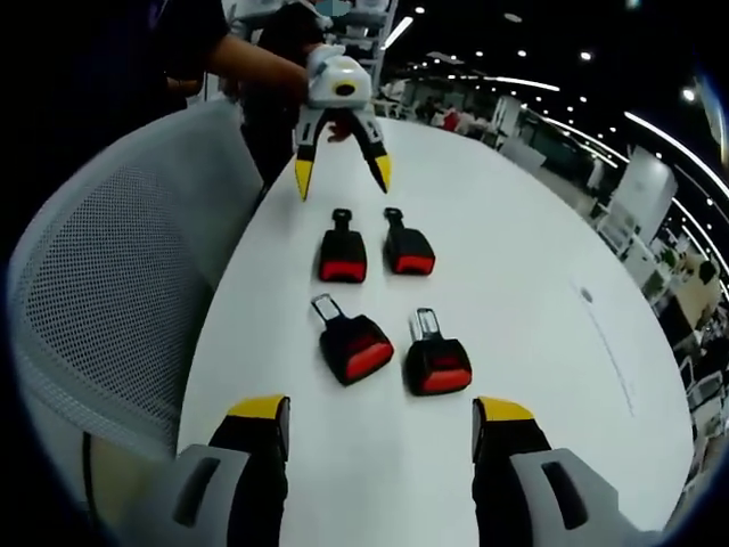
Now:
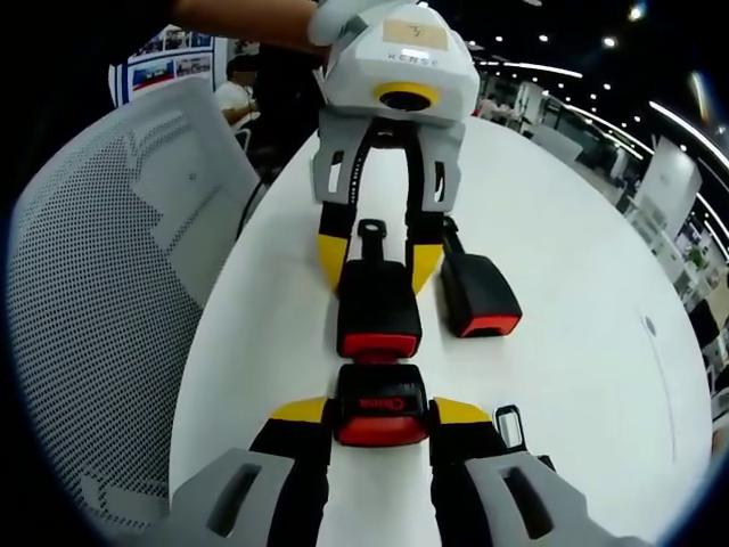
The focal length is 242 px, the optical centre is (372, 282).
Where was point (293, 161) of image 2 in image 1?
[286, 168]
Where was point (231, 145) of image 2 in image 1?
[245, 154]
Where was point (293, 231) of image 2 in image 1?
[289, 216]
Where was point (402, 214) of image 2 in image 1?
[365, 207]
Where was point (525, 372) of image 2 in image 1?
[445, 299]
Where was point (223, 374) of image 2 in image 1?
[244, 292]
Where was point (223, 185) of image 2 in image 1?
[239, 183]
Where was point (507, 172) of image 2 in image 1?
[459, 178]
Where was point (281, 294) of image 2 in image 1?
[283, 249]
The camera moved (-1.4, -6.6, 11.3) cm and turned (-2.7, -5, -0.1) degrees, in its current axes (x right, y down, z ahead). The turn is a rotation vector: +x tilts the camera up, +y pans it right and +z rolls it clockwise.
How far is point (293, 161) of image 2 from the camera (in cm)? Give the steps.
Same point in image 1: (286, 168)
Lens distortion: too large to triangulate
Estimated depth ≈ 37.3 cm
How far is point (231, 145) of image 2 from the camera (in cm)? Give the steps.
Same point in image 1: (245, 154)
Lens distortion: too large to triangulate
Estimated depth ≈ 23.7 cm
